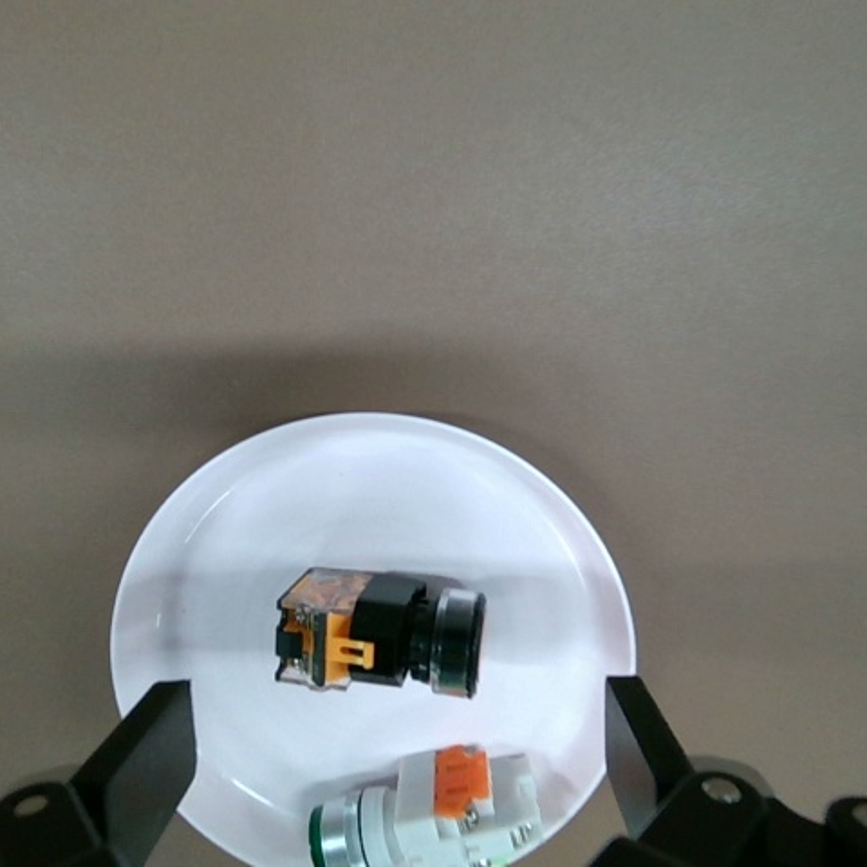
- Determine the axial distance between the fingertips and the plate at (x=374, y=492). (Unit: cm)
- about 8.7 cm
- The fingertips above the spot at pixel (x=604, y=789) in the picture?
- yes
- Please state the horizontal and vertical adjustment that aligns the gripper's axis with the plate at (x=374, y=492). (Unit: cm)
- 1.3 cm left / 3.0 cm up
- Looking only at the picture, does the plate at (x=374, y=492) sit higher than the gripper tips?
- yes
